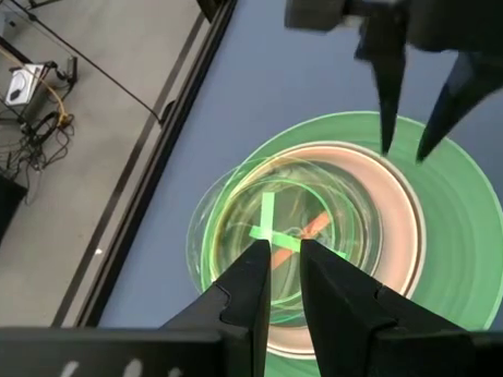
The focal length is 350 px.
1. lateral offset of the pale medium plate at column 400, row 235 from the gripper fingers in meters?
Right by 0.106 m.
